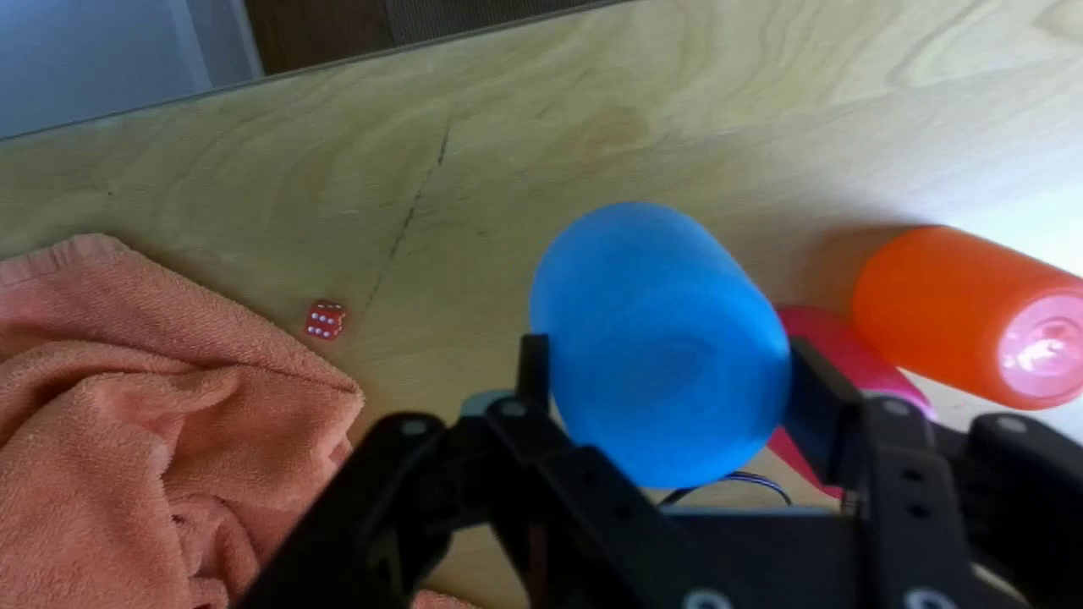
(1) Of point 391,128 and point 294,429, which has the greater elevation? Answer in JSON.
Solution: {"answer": "point 294,429"}
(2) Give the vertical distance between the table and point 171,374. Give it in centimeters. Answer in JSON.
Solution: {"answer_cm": 2.0}
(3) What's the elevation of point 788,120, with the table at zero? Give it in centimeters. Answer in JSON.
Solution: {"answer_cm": 0.0}
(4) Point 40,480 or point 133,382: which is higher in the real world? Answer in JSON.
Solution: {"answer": "point 40,480"}
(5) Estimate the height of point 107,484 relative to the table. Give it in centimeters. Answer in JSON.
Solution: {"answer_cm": 6.7}
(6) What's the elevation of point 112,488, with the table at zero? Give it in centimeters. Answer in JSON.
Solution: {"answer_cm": 6.7}
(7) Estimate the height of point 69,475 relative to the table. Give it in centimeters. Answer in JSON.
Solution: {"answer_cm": 7.0}
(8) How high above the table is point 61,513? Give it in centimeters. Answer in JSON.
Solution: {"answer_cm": 7.4}
